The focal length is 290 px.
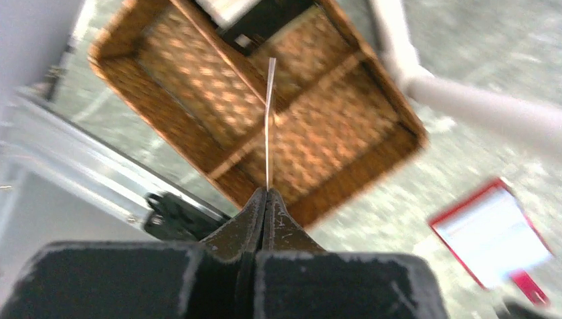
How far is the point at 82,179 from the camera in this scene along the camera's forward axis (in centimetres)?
37.4

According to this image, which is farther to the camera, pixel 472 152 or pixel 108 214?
pixel 108 214

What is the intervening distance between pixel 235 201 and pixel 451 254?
0.329 meters

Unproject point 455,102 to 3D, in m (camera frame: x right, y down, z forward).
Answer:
(0.122, -0.039, 0.200)

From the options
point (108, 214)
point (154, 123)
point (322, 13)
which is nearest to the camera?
point (154, 123)

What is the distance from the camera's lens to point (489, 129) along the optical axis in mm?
168

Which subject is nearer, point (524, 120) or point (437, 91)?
point (524, 120)

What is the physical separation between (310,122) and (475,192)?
23.7 centimetres

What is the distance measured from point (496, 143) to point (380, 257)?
0.402 meters

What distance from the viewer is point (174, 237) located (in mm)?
400

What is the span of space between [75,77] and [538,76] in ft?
1.712

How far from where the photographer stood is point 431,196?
0.377 metres

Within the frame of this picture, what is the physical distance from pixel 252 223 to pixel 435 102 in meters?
0.196

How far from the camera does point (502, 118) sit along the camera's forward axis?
157 millimetres

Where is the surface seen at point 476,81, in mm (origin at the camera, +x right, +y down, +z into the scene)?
(218, -87, 320)

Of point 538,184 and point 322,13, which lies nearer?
point 322,13

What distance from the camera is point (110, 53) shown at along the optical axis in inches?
10.74

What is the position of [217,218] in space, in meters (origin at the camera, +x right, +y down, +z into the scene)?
(-0.087, 0.080, 0.396)

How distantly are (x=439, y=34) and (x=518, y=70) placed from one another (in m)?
0.100

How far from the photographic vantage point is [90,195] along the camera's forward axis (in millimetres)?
384

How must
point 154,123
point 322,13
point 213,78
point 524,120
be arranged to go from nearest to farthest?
point 524,120 → point 154,123 → point 322,13 → point 213,78

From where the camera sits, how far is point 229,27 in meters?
0.249

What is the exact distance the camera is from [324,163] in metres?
0.360
